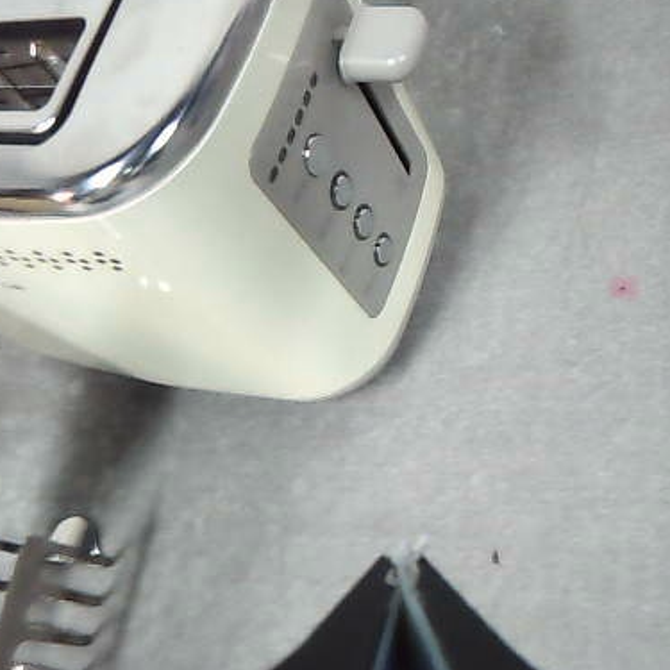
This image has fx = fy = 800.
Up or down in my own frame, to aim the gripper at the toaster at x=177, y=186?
up
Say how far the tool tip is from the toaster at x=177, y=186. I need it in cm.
15.7
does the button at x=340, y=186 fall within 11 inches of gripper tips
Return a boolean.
true
